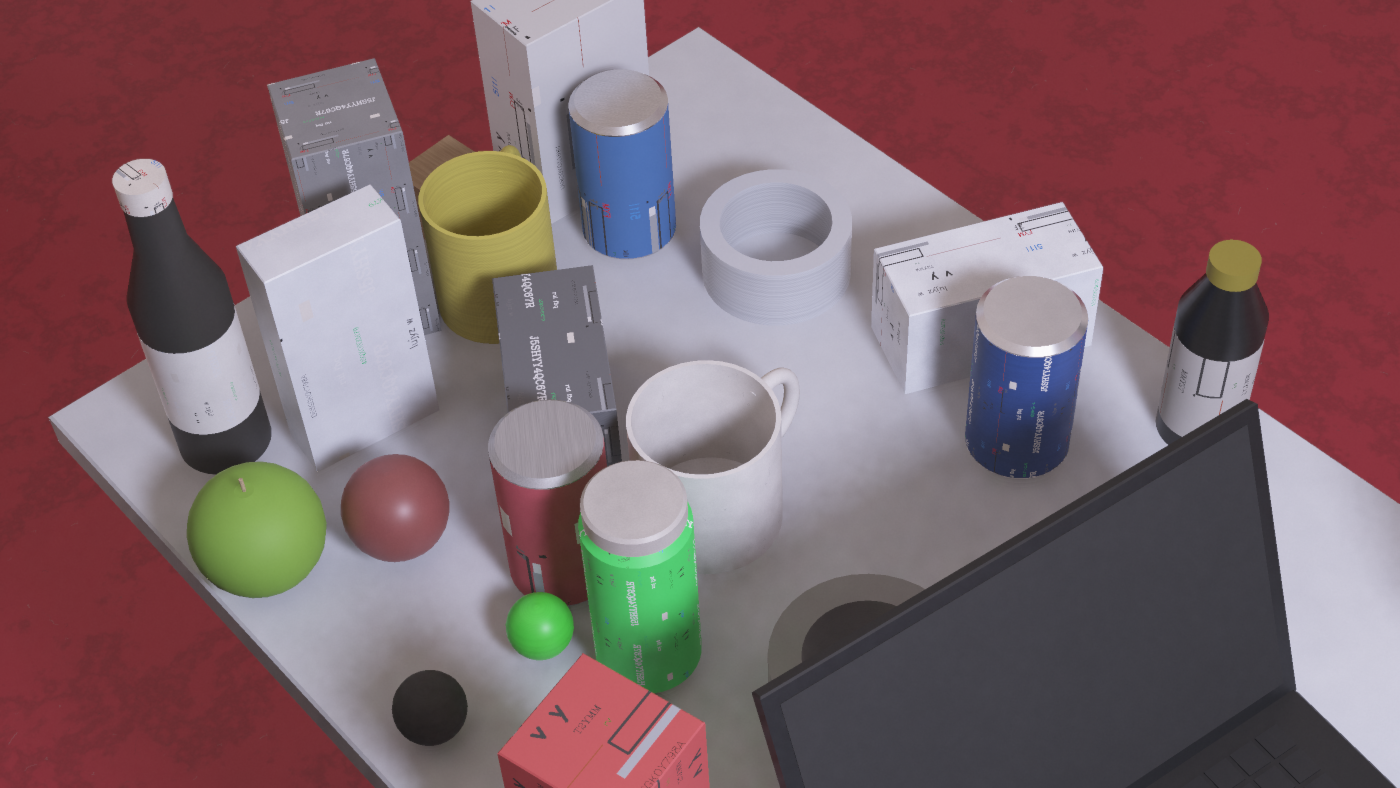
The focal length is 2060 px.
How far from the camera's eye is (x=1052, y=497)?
1.28 m

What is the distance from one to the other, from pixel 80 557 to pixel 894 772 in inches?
61.59

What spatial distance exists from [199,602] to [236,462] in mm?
1056

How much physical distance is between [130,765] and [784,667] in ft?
4.08

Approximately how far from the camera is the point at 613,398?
4.068 feet

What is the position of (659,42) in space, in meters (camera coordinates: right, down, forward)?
(-0.058, -0.500, 2.938)

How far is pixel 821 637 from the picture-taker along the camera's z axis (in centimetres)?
119.0

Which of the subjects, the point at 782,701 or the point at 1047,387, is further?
the point at 1047,387

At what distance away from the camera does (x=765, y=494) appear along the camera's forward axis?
1.22 m

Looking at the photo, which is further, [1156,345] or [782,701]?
[1156,345]

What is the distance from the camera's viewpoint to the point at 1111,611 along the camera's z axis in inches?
42.24

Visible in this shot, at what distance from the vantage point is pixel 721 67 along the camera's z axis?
5.142 feet

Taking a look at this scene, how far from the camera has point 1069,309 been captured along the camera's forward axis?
1.22 m

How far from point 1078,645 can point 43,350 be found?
72.38 inches

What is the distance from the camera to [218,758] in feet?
7.17

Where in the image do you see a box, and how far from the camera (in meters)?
[341,325], 1.247 meters

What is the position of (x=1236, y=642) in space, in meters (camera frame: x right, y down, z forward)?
(0.294, 0.136, 1.132)

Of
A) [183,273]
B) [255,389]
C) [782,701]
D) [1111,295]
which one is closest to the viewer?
[782,701]
